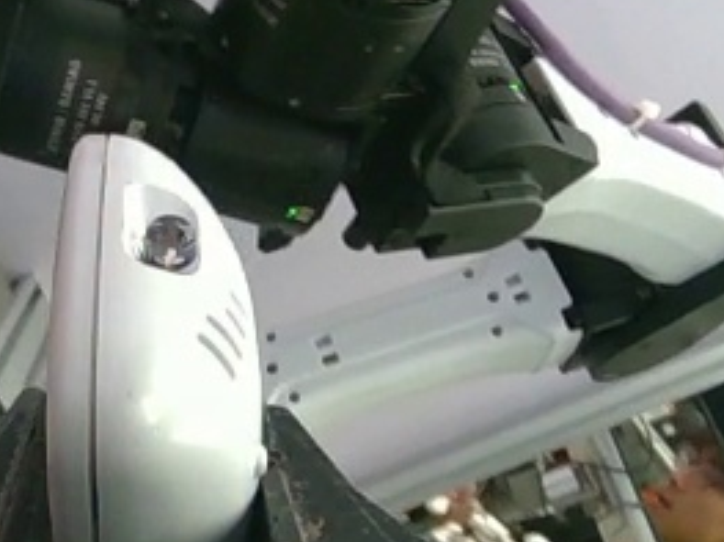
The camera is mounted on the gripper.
The 3D distance between the remote control at (139, 301) and point (450, 361) comes to 475 millimetres.
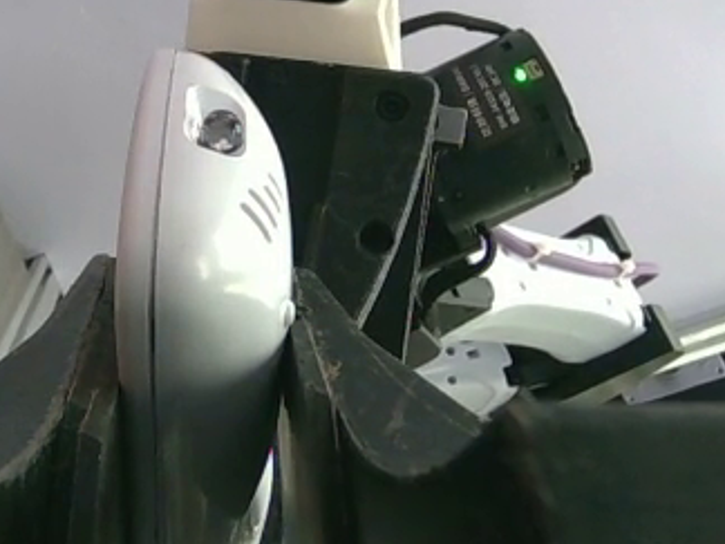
The 3D distance between point (265, 10) and the remote control at (206, 280) comes to 159 millimetres.
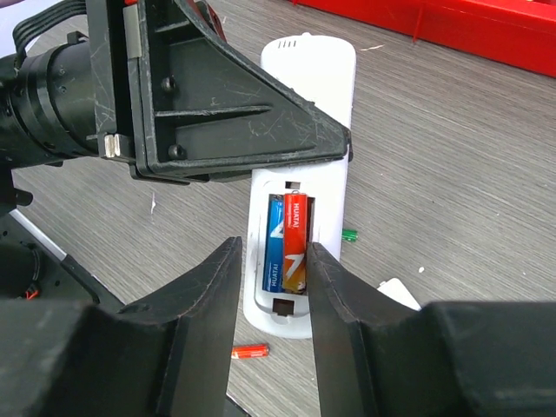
The 3D distance between the blue battery at (274, 251) and point (187, 287) comes to 64 millimetres.
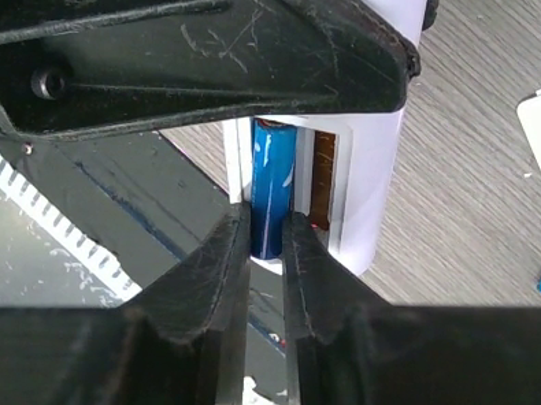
The 3D distance between point (218, 386) and point (486, 368) comes to 51 millimetres.
